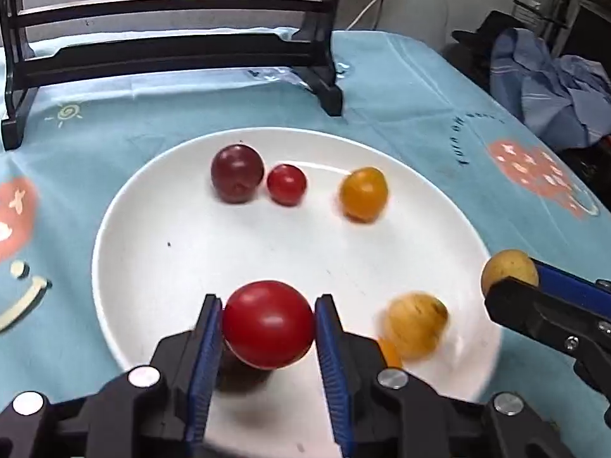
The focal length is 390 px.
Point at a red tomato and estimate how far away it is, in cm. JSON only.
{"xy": [268, 324], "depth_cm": 11.1}
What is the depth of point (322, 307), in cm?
11.5
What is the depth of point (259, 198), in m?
0.29
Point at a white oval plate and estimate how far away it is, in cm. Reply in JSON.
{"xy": [170, 245], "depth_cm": 24.9}
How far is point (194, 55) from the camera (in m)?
0.40
